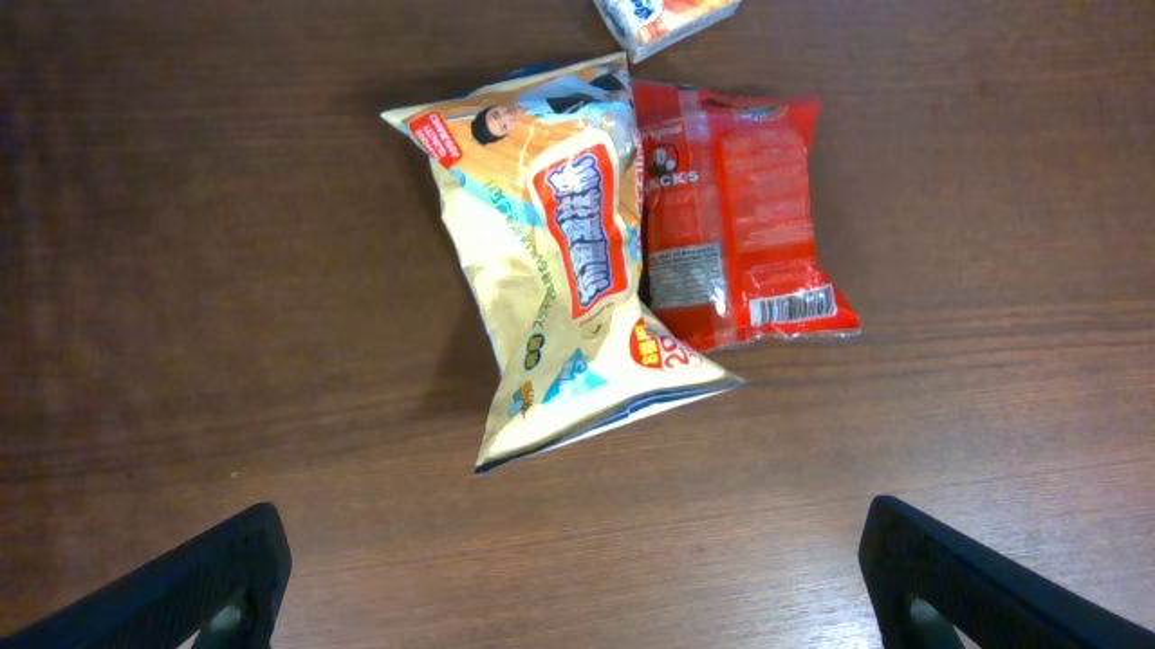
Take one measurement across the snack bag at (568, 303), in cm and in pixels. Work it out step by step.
Real size ≈ 18.1 cm
Opposite edges: (495, 83), (610, 427)
Size in pixels = √((610 − 495)² + (427 − 83)²) = 363 px
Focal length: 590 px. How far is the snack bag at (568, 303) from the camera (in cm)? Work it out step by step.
Distance from the camera = focal length × real size / size in pixels = 590 × 18.1 / 363 = 29.4 cm
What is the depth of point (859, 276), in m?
0.354
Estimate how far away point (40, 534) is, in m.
0.293
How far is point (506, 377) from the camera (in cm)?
29.9
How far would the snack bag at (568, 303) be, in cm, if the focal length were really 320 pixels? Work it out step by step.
Distance from the camera = focal length × real size / size in pixels = 320 × 18.1 / 363 = 16.0 cm
